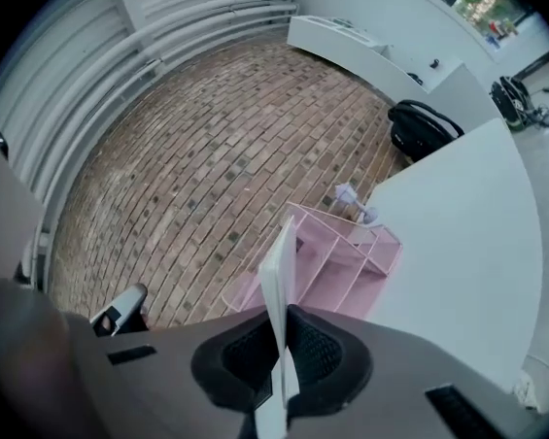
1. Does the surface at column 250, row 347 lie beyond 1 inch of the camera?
Yep
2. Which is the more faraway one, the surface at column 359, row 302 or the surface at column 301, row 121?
The surface at column 301, row 121
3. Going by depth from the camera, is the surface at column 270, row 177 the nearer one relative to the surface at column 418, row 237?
Nope
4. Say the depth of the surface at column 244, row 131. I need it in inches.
26.7 inches
